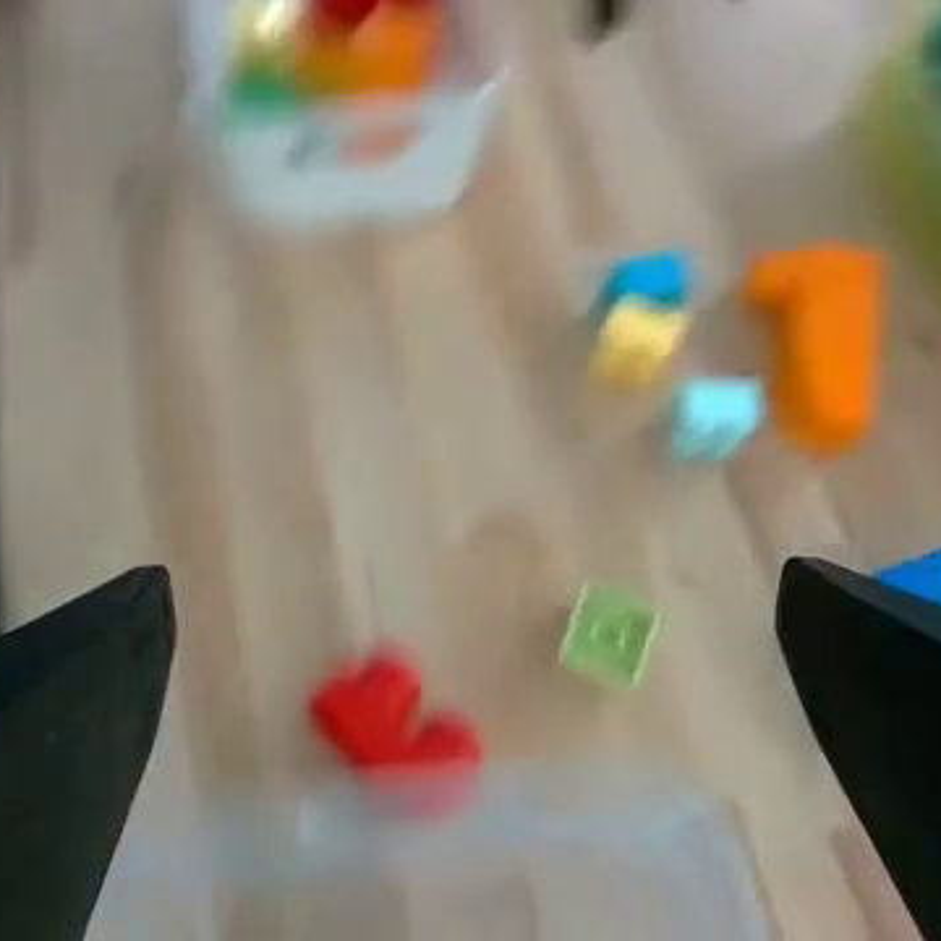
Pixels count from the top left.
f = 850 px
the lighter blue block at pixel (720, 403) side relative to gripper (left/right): Right.
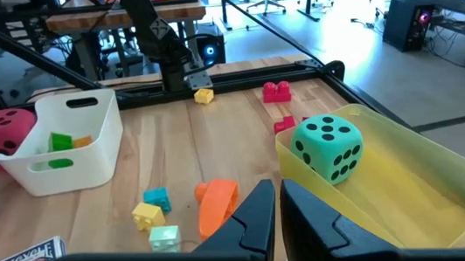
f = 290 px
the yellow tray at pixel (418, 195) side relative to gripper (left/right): Right.
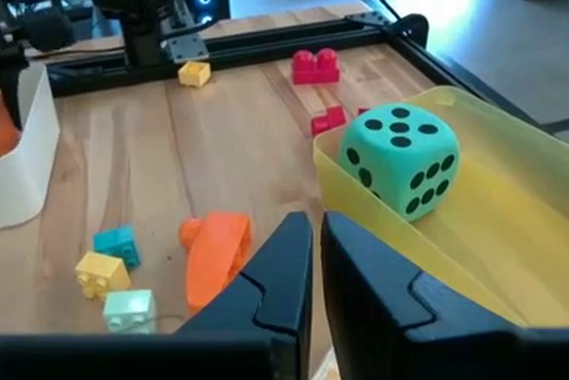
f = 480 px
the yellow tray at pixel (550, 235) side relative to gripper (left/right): Right.
